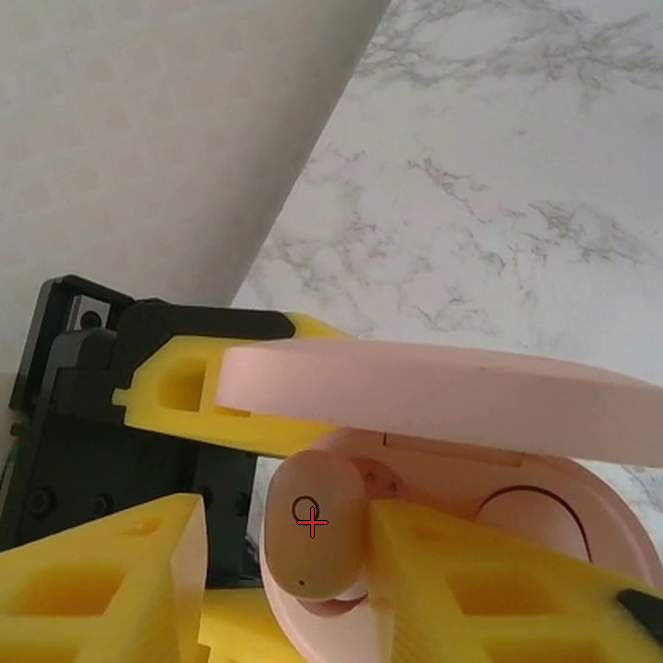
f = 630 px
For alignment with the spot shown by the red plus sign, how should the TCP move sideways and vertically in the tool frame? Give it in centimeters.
0.4 centimetres right and 0.6 centimetres up, roughly.
